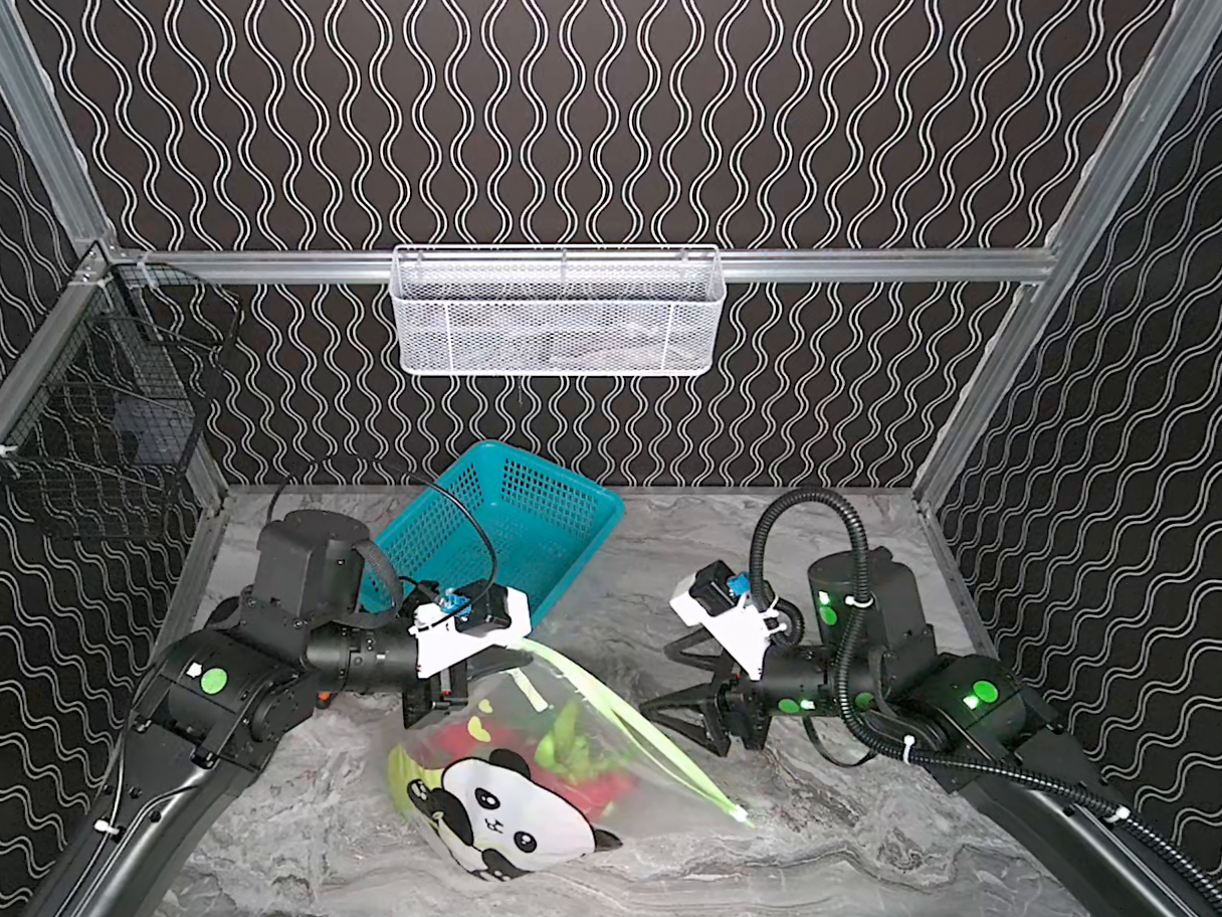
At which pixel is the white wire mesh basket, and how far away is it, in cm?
(559, 311), 104.3 cm
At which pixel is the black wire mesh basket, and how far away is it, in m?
(96, 440), 0.955 m
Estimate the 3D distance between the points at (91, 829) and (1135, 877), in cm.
58.5
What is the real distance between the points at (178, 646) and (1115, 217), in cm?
109.5
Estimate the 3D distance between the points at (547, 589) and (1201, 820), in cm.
72.4
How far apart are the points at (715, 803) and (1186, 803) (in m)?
0.51
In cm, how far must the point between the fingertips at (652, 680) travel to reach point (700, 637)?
5.7
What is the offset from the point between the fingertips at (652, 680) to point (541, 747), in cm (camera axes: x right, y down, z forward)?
-10.1, 5.7, -1.6
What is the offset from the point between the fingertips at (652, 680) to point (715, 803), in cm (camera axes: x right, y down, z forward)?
5.3, 10.7, -1.3
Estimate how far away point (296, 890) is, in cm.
84.6
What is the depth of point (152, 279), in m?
0.94
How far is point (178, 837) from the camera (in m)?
0.43
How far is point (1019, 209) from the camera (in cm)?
91.8
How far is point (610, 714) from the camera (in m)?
0.62
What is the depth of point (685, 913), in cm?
83.2
